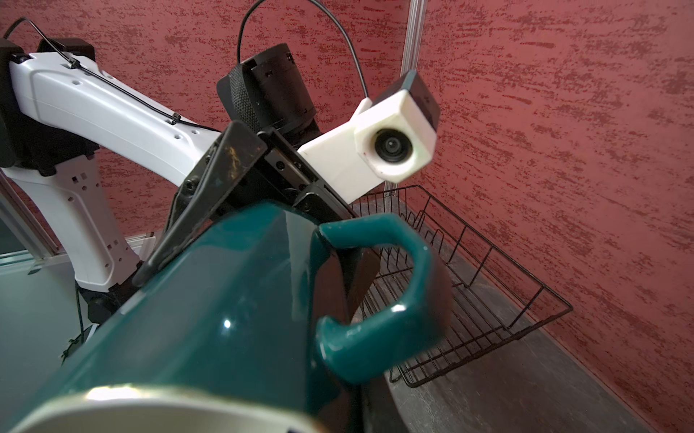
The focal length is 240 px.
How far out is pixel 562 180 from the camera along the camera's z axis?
1.469ft

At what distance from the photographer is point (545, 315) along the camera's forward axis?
1.717 ft

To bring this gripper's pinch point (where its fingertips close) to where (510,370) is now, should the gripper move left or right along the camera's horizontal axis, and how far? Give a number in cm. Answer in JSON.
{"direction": "right", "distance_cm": 30.7}

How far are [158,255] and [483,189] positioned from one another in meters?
0.67

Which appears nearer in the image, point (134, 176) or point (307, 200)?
point (307, 200)

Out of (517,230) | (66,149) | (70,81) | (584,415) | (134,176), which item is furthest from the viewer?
(134,176)

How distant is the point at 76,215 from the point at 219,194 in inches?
13.35

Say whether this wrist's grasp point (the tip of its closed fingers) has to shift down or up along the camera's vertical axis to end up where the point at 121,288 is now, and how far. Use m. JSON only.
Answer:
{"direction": "down", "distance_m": 0.061}

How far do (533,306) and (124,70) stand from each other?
3.344 ft

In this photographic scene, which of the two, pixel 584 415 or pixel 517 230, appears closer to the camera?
pixel 584 415

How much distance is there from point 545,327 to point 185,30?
0.98m

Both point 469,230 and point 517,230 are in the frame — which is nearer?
point 517,230

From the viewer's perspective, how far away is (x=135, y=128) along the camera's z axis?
222mm

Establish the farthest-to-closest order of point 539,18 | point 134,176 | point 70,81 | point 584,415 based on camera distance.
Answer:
point 134,176 → point 539,18 → point 584,415 → point 70,81

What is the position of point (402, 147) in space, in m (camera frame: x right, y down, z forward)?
(0.031, -0.031, 0.127)

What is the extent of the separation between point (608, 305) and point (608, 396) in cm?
14.5

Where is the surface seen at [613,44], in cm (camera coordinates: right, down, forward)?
(40.0, -23.1, 35.7)

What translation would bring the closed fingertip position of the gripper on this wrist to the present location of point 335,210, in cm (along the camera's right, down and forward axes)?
(-0.5, -5.2, 6.5)

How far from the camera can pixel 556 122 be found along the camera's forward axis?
43.8 centimetres

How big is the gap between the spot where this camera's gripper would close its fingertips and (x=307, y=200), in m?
0.09

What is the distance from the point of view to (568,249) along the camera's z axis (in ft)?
1.51

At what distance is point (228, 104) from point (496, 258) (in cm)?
65.3

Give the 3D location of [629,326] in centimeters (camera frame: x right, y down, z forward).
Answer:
(47.3, 17.6, 40.0)

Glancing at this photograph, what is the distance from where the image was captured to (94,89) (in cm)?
21.6

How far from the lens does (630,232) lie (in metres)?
0.38

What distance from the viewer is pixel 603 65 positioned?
37.1cm

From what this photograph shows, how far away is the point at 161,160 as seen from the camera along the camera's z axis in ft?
0.76
